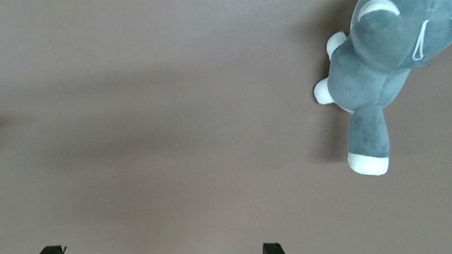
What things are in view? A grey-blue and white plush toy, two dark gripper tips and a plain greyish-brown surface.
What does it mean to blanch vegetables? Boil briefly, then chill in ice water
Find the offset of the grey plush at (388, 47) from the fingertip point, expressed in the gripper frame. 25.2cm to the right, then 12.6cm up, then 24.3cm forward
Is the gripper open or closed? The gripper is open, with its two tips well apart.
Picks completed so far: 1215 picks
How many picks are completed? 1215 picks
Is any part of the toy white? Yes, the toy has some white parts.
